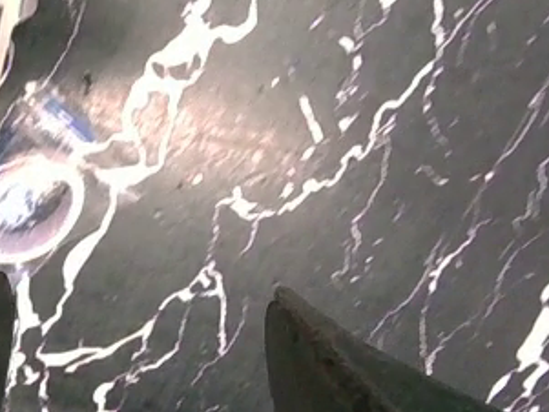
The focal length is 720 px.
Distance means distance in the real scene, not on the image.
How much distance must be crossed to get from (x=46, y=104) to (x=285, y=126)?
0.076 metres

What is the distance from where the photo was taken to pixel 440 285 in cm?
28.6

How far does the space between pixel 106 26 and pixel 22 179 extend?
2.02 inches

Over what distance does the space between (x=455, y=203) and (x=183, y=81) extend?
0.366 feet

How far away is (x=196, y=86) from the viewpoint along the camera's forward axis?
218mm

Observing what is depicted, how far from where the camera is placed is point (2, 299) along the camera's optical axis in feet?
0.447

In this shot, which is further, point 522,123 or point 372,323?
point 372,323

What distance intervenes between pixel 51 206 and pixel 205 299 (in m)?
0.071

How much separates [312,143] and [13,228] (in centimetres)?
10.0

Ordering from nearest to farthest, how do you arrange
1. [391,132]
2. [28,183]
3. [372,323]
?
[28,183], [391,132], [372,323]

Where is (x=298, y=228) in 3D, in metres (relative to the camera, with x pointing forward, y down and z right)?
(0.254, 0.008, 0.007)

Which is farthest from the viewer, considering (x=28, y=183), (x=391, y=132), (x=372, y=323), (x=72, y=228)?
(x=372, y=323)

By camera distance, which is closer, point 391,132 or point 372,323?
point 391,132

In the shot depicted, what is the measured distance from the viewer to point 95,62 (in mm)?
204

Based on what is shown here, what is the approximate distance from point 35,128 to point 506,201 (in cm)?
17.0

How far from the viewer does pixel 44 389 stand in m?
0.253

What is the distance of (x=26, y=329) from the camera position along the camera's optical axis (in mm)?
239

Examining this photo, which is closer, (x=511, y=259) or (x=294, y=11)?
(x=294, y=11)

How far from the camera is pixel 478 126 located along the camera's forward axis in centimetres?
25.7

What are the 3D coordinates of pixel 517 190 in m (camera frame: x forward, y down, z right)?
(0.275, -0.006, 0.085)

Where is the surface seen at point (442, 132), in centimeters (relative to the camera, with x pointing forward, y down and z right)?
(25.4, -2.5, 5.5)

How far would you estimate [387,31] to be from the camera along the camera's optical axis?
23.0cm

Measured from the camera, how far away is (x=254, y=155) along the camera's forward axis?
234mm
